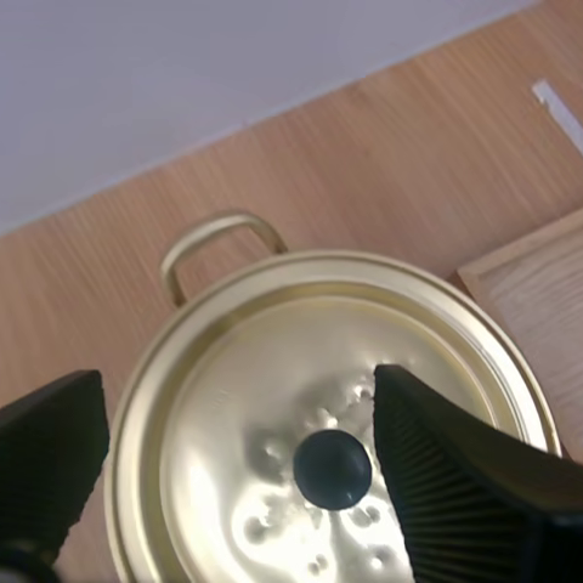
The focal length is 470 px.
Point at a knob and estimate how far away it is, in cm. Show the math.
Pixel: (332, 470)
Edge pixels: (332, 429), (332, 510)
Apparent size = 510 - 429 = 81 px
Physical size ≈ 2.6 cm
Depth = focal length · physical size / apparent size = 470 · 2.6 / 81 = 15.1 cm
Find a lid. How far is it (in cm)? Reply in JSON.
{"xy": [250, 414], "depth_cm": 18.9}
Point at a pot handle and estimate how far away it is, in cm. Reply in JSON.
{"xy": [211, 227], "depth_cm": 19.0}
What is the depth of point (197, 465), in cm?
18.7
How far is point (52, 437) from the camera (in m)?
0.096
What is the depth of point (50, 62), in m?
0.209
